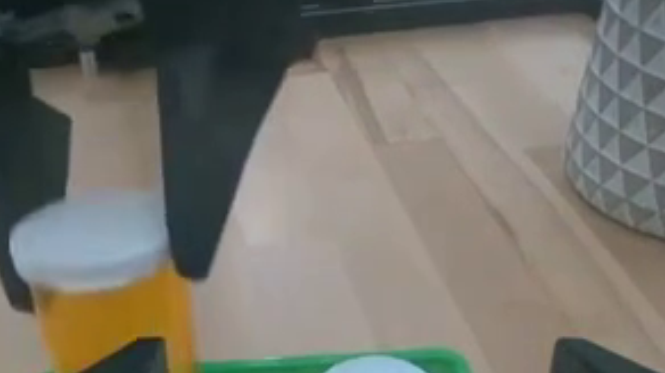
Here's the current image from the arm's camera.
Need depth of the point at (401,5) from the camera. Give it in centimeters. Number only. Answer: 61.8
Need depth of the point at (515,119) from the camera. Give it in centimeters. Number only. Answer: 51.0
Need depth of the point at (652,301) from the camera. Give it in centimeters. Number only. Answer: 36.7
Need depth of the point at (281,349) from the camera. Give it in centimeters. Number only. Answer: 33.4
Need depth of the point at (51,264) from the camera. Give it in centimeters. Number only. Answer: 17.7
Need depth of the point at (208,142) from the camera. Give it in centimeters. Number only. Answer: 18.8
